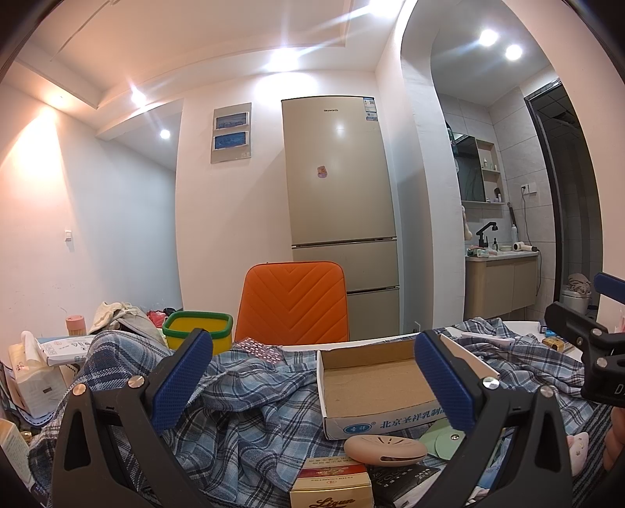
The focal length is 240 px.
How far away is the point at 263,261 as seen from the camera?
1.663 metres

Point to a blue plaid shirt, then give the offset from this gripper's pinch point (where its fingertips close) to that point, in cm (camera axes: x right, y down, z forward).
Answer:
(242, 406), offset (-8.0, 13.6, 10.5)

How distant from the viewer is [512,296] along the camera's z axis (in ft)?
4.067

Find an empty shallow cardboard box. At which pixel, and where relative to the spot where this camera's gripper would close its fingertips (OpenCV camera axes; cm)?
(375, 379), offset (10.5, 15.9, 21.8)

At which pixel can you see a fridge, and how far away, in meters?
[336,195], 1.131 meters

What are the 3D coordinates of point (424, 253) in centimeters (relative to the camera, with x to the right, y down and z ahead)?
(68.2, -4.4, 134.5)

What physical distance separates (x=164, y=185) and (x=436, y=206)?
3443mm

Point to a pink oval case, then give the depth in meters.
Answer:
(385,449), 0.147 meters

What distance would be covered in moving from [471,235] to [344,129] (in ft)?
3.191

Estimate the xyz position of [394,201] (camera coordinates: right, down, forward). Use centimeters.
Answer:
(61.2, -43.5, 165.9)

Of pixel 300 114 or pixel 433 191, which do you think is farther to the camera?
pixel 433 191

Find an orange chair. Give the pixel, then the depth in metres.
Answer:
(293, 301), 0.736 metres

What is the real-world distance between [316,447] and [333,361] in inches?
7.57

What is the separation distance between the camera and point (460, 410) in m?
0.057

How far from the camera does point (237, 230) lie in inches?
64.83

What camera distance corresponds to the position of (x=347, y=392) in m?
0.322

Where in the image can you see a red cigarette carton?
(330, 485)

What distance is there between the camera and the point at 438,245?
1.229m

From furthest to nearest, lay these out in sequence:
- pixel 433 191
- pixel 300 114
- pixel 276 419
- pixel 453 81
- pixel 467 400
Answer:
pixel 453 81, pixel 433 191, pixel 300 114, pixel 276 419, pixel 467 400

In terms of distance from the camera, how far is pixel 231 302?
1.682 metres

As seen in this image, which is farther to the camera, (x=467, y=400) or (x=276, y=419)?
(x=276, y=419)

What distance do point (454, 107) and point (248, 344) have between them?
2444mm

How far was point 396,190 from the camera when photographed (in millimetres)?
1650
